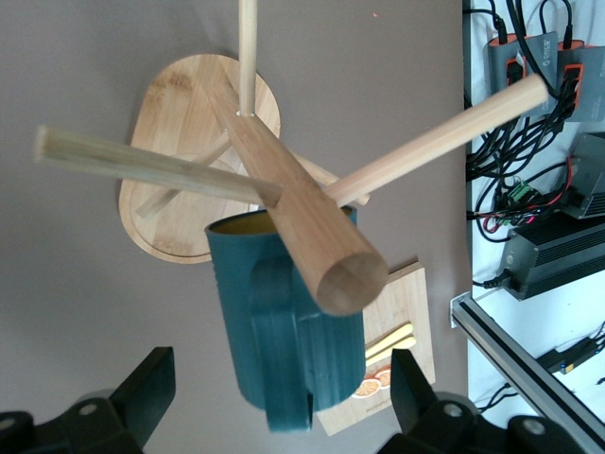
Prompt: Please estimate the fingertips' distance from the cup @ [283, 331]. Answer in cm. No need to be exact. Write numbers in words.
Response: Three centimetres.

